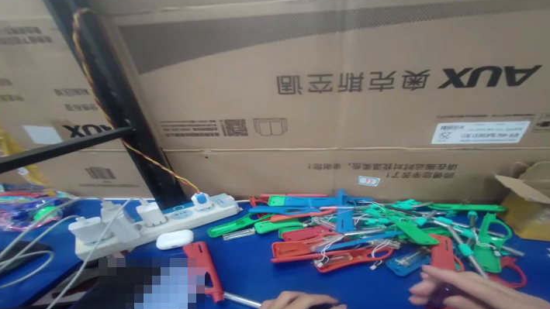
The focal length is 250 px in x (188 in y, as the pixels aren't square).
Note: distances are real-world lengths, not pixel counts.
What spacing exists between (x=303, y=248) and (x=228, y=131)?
0.315 m

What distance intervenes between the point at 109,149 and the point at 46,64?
0.195 metres

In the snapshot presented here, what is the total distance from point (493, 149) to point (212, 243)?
0.557 m

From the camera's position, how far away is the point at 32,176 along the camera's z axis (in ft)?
2.181

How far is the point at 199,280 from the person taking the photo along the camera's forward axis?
1.043 feet

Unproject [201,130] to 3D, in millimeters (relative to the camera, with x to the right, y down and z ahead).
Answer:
(-137, -56, 511)

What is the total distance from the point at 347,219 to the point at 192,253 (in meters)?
0.274

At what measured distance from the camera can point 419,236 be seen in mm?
345

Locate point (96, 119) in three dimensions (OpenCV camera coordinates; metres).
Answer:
(-0.346, -0.081, 0.558)

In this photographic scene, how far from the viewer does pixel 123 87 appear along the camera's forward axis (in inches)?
19.70

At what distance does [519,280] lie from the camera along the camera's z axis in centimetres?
27.3

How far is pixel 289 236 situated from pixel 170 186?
343 millimetres

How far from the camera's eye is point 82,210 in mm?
637

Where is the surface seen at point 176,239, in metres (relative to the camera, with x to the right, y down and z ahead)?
(-0.174, 0.200, 0.427)

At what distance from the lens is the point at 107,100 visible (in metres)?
0.501

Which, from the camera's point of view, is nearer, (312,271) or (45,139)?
(312,271)

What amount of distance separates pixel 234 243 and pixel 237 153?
23.3 cm

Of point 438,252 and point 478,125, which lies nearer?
point 438,252

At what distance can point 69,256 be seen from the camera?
442 mm

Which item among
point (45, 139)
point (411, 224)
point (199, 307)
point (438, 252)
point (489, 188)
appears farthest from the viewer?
point (45, 139)

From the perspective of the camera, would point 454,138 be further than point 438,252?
Yes

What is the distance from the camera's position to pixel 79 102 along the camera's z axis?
0.531m

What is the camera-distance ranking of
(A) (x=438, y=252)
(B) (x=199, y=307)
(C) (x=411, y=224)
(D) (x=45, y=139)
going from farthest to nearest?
(D) (x=45, y=139)
(C) (x=411, y=224)
(A) (x=438, y=252)
(B) (x=199, y=307)
